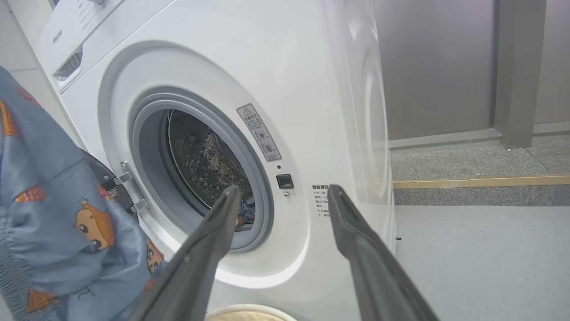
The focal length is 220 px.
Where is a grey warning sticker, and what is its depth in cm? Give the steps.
Location: (259, 133)
Endpoints: (243, 106), (276, 160)
Apparent size = sqrt((276 - 243)^2 + (160 - 106)^2) = 63 px
Physical size ≈ 8.5 cm
Depth = focal length * physical size / apparent size = 220 * 8.5 / 63 = 29.7 cm
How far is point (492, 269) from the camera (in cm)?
58.7
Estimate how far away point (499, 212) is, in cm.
74.5
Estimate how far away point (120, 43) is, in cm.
32.3
